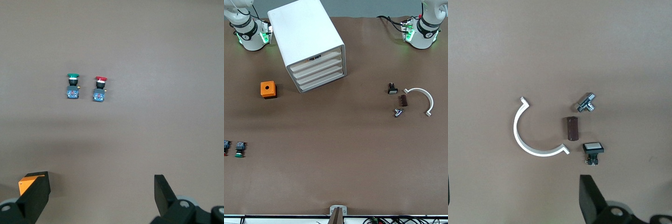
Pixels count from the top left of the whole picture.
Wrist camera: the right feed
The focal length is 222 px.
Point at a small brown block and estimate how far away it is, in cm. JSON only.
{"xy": [572, 127], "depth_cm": 59.2}
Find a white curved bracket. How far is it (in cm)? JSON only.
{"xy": [519, 140], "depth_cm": 60.1}
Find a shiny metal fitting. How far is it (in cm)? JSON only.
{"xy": [588, 103], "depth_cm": 58.1}
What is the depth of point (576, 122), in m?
0.591
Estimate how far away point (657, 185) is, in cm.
65.4
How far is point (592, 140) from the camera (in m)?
0.623
